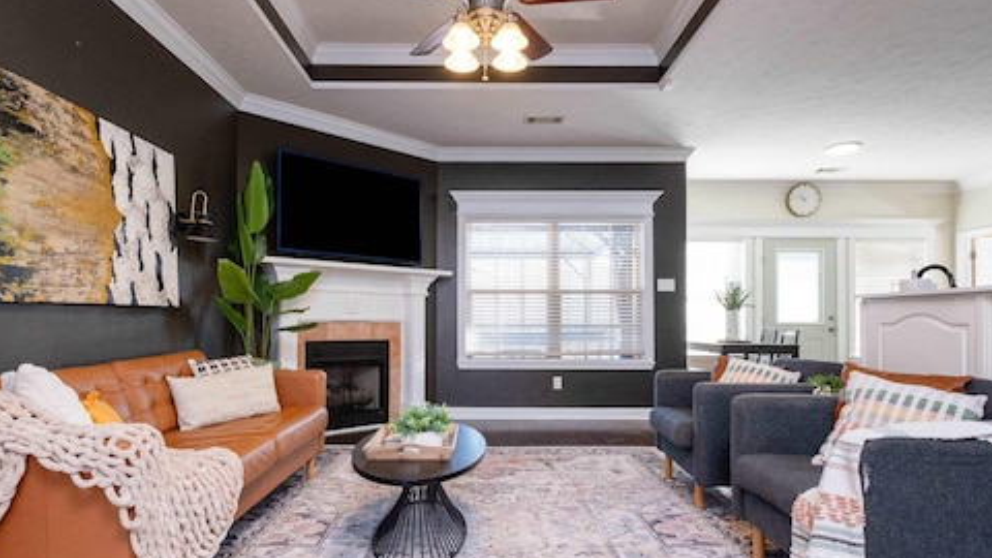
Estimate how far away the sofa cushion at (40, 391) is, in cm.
189.9
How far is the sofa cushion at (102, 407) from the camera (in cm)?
213.7
